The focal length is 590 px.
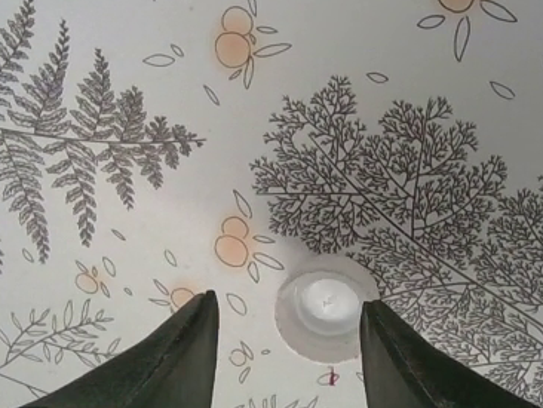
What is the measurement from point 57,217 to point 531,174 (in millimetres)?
146

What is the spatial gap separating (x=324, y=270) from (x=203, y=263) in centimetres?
3.8

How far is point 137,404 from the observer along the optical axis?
78mm

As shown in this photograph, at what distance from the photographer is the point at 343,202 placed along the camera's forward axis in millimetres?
171

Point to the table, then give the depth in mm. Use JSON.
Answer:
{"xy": [485, 28], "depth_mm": 151}

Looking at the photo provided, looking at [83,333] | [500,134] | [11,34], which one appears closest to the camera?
[500,134]

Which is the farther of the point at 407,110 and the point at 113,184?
the point at 113,184

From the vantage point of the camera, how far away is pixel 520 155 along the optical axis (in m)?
0.16

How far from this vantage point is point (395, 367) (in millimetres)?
95

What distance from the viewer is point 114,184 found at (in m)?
0.18

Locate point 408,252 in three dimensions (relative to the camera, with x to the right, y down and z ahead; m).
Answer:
(0.041, 0.015, 0.170)

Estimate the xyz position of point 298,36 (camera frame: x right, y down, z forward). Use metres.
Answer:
(0.008, -0.046, 0.161)

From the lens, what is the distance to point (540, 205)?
159mm

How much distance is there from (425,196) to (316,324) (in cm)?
5.3

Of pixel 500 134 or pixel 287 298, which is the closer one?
pixel 500 134

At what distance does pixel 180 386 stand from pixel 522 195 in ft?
0.36

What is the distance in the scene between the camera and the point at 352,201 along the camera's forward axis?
17.0 centimetres

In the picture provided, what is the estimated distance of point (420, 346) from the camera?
0.10 meters
